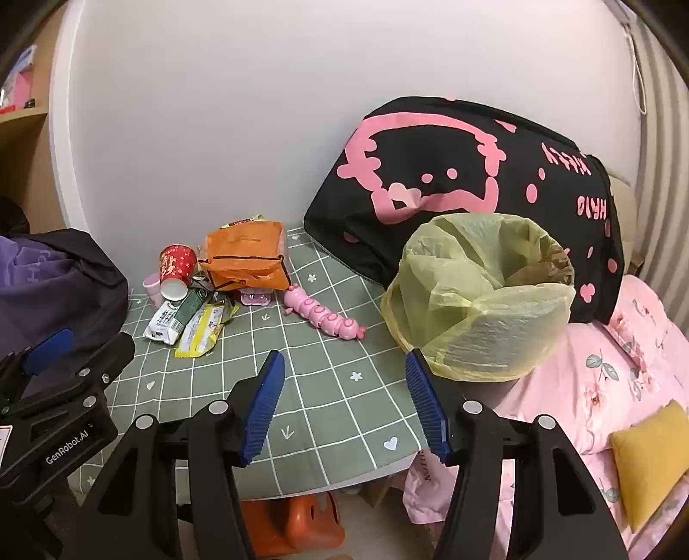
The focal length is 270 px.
does the camera sit more than 20 in from point (364,378)
Answer in JSON. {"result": false}
Give me the range from the camera to point (283,100). Use inches. Answer in JSON. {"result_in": 14.7}
Estimate how far from the lens point (234,278) is. Use inches. Answer in JSON. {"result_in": 14.7}
Can you measure point (302,409) to point (281,483) in inches? Answer in JSON. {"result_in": 3.5}
